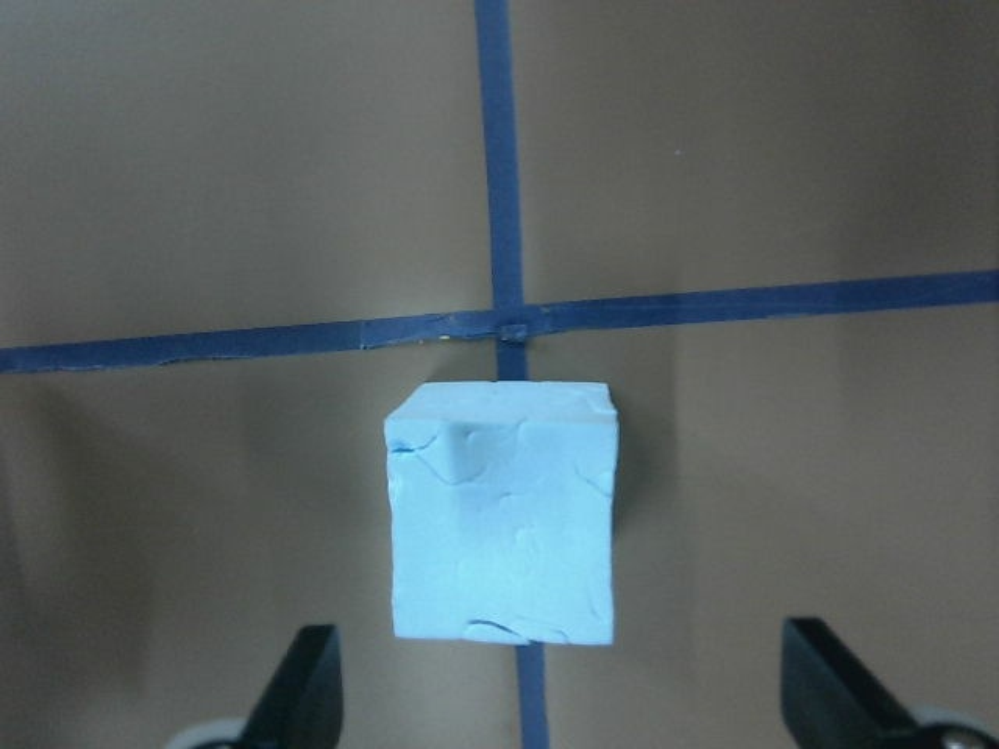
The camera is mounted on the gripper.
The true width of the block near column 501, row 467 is 0.056 meters.
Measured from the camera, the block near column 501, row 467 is 0.182 meters away.
